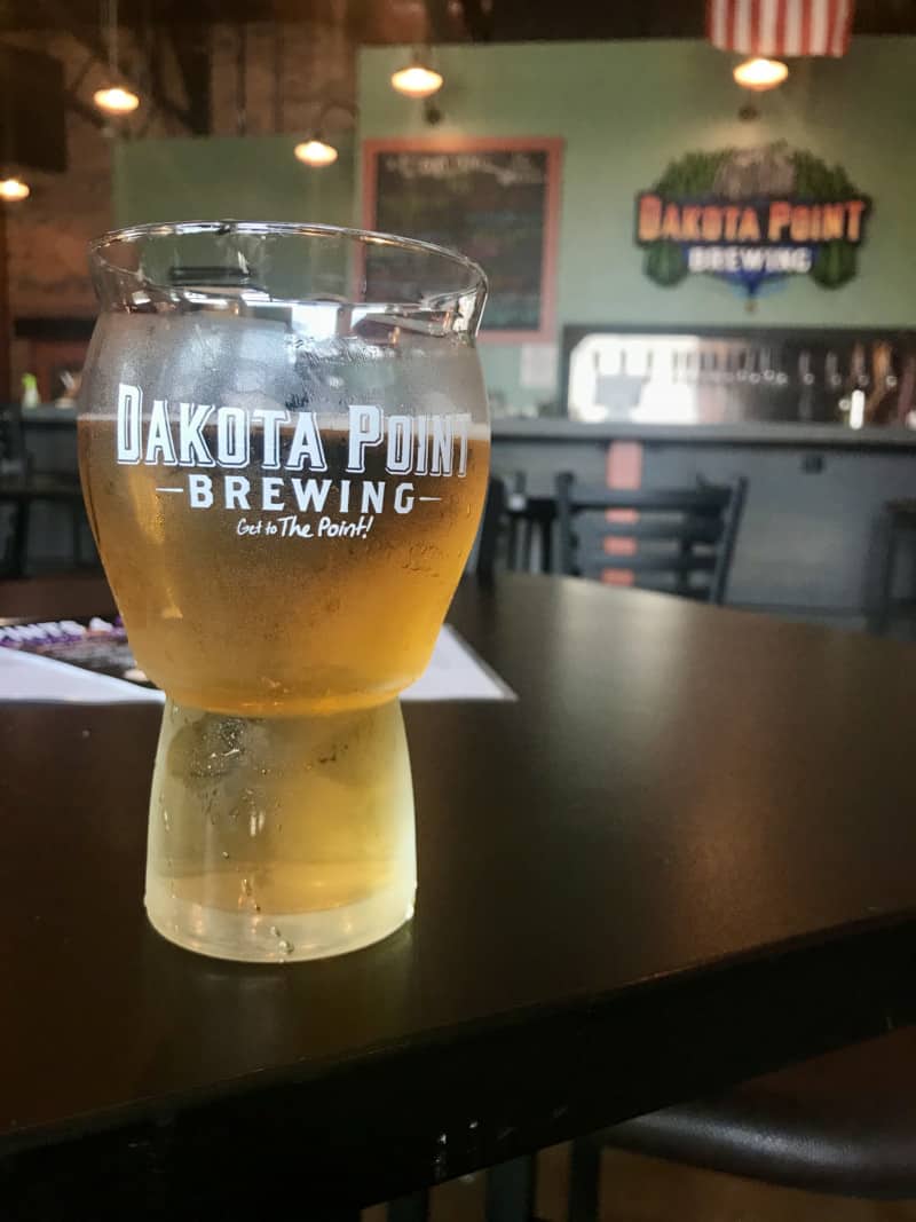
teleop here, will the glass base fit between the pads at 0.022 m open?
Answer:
nope
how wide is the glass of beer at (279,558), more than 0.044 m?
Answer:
yep
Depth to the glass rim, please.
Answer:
approx. 0.320 m
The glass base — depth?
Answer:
approx. 0.328 m
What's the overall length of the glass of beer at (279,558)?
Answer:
approx. 0.147 m
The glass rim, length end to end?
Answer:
approx. 0.078 m
